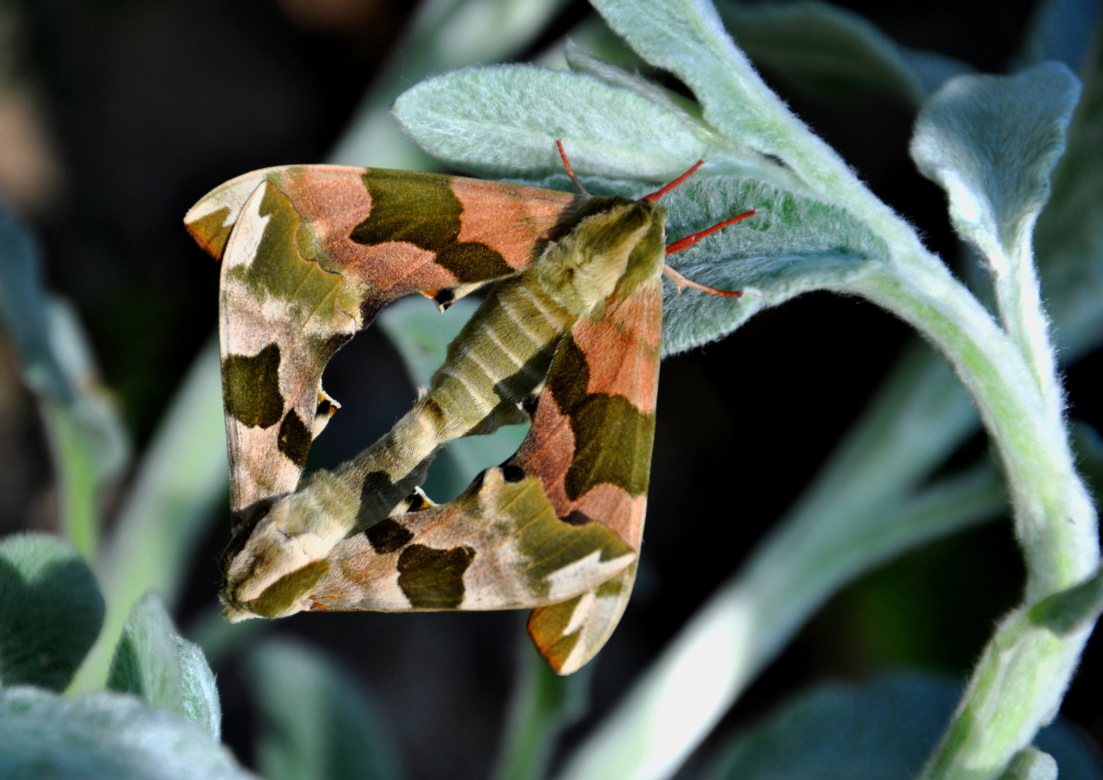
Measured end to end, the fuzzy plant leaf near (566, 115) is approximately 0.032 metres.
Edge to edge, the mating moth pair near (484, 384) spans 0.047 metres.
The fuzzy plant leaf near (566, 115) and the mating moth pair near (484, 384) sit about 0.023 metres from each other.
